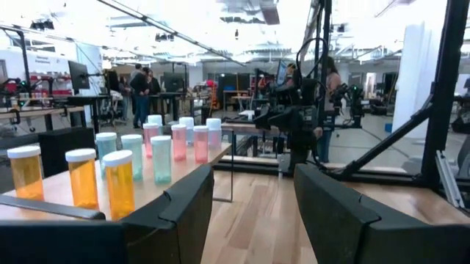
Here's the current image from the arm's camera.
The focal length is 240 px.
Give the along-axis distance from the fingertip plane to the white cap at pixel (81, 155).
11.8 cm
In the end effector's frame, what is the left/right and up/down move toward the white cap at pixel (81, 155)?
left: 16.6 cm; down: 4.5 cm
